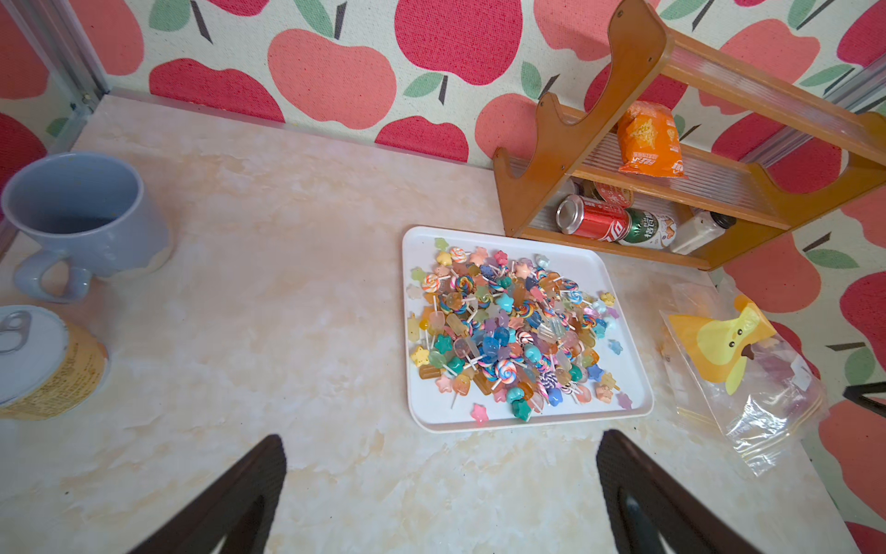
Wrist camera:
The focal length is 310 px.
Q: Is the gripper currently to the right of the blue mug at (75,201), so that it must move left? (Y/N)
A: Y
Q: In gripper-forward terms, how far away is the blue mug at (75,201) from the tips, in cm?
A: 24.4
